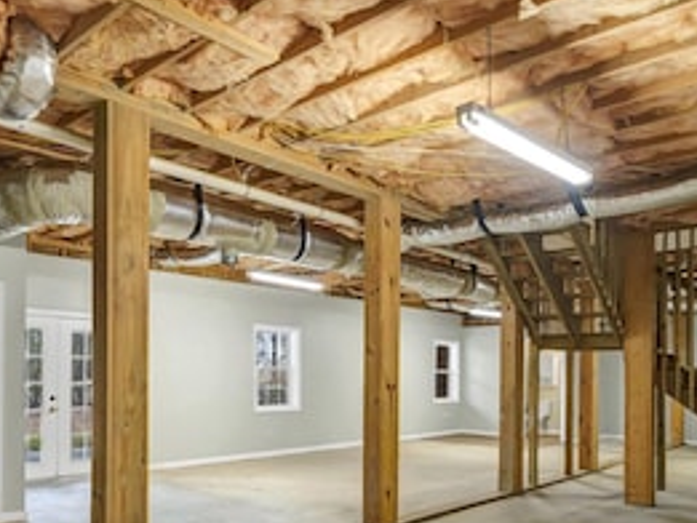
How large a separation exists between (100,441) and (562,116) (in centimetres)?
298

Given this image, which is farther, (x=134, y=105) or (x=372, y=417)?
(x=372, y=417)

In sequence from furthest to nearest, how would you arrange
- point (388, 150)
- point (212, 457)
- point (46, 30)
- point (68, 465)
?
point (212, 457) → point (68, 465) → point (388, 150) → point (46, 30)

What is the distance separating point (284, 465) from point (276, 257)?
3444mm

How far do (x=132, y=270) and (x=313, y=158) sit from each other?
1640 mm

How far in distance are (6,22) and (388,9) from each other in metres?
1.54

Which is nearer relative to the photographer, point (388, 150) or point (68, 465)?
point (388, 150)

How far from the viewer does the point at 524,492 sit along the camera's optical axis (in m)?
6.25

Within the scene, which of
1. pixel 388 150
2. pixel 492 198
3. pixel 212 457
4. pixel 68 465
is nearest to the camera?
pixel 388 150

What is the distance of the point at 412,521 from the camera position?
490 cm

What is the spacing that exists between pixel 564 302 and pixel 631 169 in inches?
74.5

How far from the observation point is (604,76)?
134 inches

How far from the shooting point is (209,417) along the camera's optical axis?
324 inches

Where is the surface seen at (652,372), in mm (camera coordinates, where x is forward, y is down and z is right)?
(6091, 1037, 2703)

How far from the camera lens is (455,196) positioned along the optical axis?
17.9 feet

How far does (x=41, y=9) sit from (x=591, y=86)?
8.56 feet

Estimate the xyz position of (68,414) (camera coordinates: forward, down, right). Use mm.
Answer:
(6922, 1677, -3029)

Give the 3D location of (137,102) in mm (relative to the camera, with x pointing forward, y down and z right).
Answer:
(3500, -771, -1078)

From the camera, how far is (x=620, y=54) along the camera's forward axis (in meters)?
3.29

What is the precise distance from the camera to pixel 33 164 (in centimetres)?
438

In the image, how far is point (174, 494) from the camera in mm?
5990

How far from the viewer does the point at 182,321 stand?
807 centimetres

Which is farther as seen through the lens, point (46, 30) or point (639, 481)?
point (639, 481)
